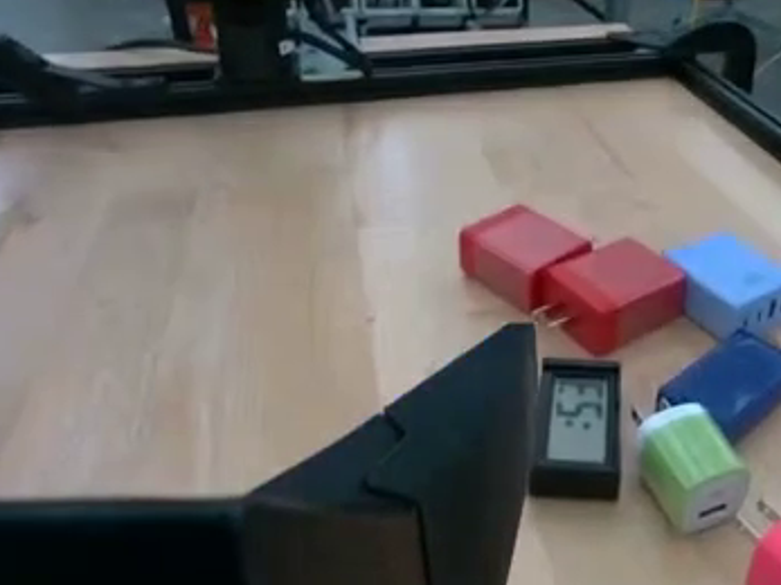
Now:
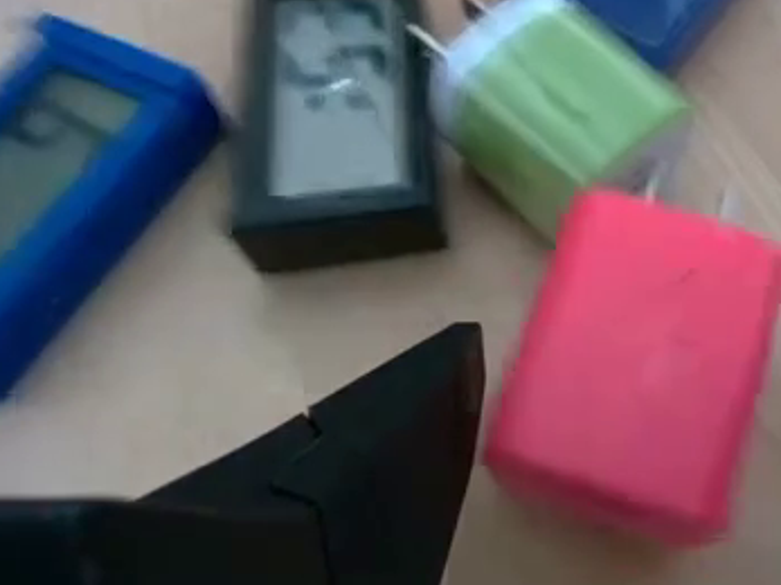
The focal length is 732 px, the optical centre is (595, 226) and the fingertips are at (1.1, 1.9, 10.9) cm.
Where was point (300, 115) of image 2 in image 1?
[562, 427]
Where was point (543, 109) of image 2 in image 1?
[680, 453]
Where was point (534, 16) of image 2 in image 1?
[688, 414]
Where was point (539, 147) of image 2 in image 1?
[673, 470]
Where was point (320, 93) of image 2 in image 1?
[572, 419]
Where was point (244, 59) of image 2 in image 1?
[540, 399]
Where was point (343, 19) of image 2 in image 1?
[585, 389]
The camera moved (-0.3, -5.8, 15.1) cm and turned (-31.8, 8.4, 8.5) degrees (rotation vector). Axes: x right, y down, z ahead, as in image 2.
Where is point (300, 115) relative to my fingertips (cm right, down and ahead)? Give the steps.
Match in image 1: (562, 427)
Lens distortion: small
With the camera's turn undone = (562, 427) rotated by (31.8, -8.4, -8.5) degrees = (450, 22)
Parallax in x = 450 − 300 = 150 px
Pixels from centre = 450 − 595 = -145 px
Depth = (focal length × move right − pixels from centre × move ahead) ÷ parallax = (732 × (-0.3) − (-145) × 15.1) ÷ 150 = (-219.6 − (-2189.5)) ÷ 150 = 1969.9 ÷ 150 = 13.1 cm
Right of the camera = (x − centre x) × depth ÷ focal length = (300 − 595) × 13.1 ÷ 732 = -5.3 cm
Down from the camera = (y − centre y) × depth ÷ focal length = (115 − 226) × 13.1 ÷ 732 = -2.0 cm
From the fingertips = (right, down, depth) − fingertips = (-5.3, -2.0, 13.1) − (1.1, 1.9, 10.9) = (-6.4, -3.9, 2.2) cm
Is that point where the fingertips would close? no
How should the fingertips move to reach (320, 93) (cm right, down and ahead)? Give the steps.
Match in image 1: (572, 419)
Lens distortion: small
With the camera's turn undone = (572, 419) rotated by (31.8, -8.4, -8.5) degrees = (458, 12)
Parallax in x = 458 − 320 = 138 px
Pixels from centre = 458 − 595 = -137 px
Depth = (focal length × move right − pixels from centre × move ahead) ÷ parallax = (732 × (-0.3) − (-137) × 15.1) ÷ 138 = (-219.6 − (-2068.7)) ÷ 138 = 1849.1 ÷ 138 = 13.4 cm
Right of the camera = (x − centre x) × depth ÷ focal length = (320 − 595) × 13.4 ÷ 732 = -5.0 cm
Down from the camera = (y − centre y) × depth ÷ focal length = (93 − 226) × 13.4 ÷ 732 = -2.4 cm
From the fingertips = (right, down, depth) − fingertips = (-5.0, -2.4, 13.4) − (1.1, 1.9, 10.9) = (-6.1, -4.3, 2.5) cm
Is that point where the fingertips would close? no
